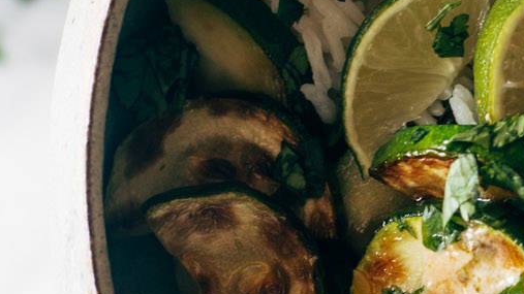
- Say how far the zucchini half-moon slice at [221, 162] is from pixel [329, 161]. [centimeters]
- 2.3 centimeters
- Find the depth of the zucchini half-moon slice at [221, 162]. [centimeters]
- 41.7 centimeters
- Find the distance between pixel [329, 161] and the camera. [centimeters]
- 43.4 centimeters
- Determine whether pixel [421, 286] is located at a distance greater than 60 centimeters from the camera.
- no
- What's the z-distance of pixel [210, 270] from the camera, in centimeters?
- 41.1 centimeters
